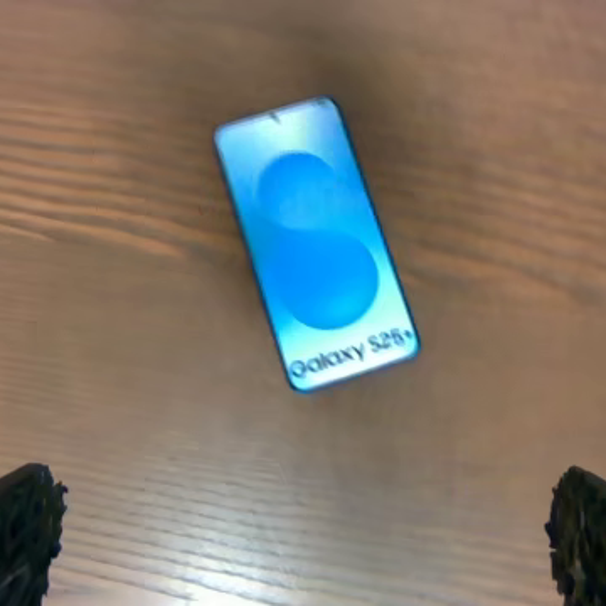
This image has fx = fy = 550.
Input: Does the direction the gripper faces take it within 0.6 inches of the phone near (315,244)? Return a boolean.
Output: False
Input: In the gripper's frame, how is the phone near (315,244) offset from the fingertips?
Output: 0.1 inches right; 1.2 inches down; 8.4 inches forward
